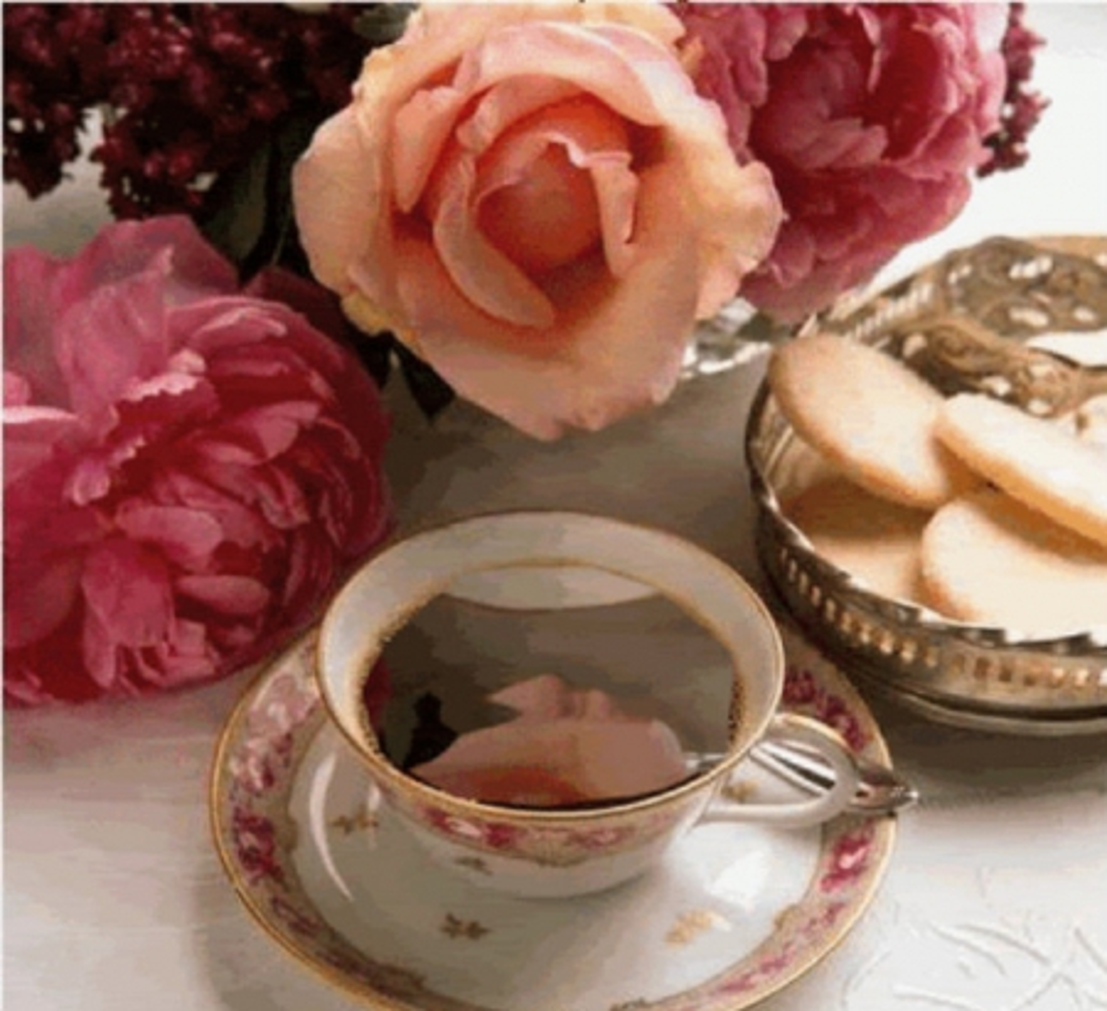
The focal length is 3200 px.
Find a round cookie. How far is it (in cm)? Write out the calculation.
Pixel: (867, 419)
Opposite edges: (783, 345), (960, 493)
Size in pixels = sqrt((960 - 783)**2 + (493 - 345)**2) = 231 px
True size ~ 5.3 cm
Depth = focal length * true size / size in pixels = 3200 * 5.3 / 231 = 73.4 cm
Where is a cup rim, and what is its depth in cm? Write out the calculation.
Pixel: (549, 815)
Opposite edges: (323, 697), (781, 658)
Size in pixels = sqrt((781 - 323)**2 + (697 - 658)**2) = 460 px
True size ~ 9.2 cm
Depth = focal length * true size / size in pixels = 3200 * 9.2 / 460 = 64.0 cm
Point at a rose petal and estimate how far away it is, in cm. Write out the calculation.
Pixel: (586, 338)
Opposite edges: (441, 372), (697, 289)
Size in pixels = sqrt((697 - 441)**2 + (372 - 289)**2) = 269 px
True size ~ 5.6 cm
Depth = focal length * true size / size in pixels = 3200 * 5.6 / 269 = 66.6 cm
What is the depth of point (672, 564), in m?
0.69
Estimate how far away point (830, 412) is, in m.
0.73
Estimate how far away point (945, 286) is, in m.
0.79
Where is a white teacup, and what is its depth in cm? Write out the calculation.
Pixel: (554, 576)
Opposite edges: (323, 621), (854, 783)
Size in pixels = sqrt((854 - 323)**2 + (783 - 621)**2) = 555 px
True size ~ 11.7 cm
Depth = focal length * true size / size in pixels = 3200 * 11.7 / 555 = 67.5 cm
